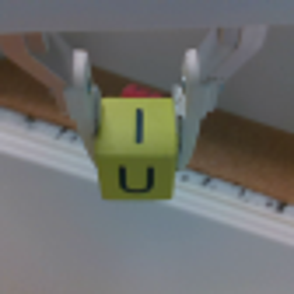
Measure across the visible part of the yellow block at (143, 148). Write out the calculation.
Actual size ≈ 3.7 cm
Opposite edges: (96, 148), (176, 148)
Size in the image = 176 − 96 = 80 px
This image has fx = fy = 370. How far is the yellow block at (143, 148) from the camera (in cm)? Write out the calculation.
Distance = focal length × actual size / size in the image = 370 × 3.7 / 80 = 17.1 cm
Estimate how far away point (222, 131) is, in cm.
45.3
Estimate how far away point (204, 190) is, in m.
0.29
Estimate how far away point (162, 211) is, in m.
0.27
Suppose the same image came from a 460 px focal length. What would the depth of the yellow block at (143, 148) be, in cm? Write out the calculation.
Distance = focal length × actual size / size in the image = 460 × 3.7 / 80 = 21.3 cm
